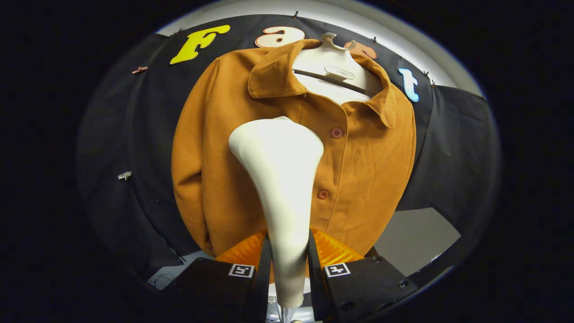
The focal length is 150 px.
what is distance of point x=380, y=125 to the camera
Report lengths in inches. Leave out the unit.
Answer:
7.3
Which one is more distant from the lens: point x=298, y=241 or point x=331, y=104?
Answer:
point x=331, y=104
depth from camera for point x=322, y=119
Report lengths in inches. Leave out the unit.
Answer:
6.6
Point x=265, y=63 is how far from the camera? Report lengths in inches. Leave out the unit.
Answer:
5.2
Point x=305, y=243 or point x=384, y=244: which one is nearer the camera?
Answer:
point x=305, y=243
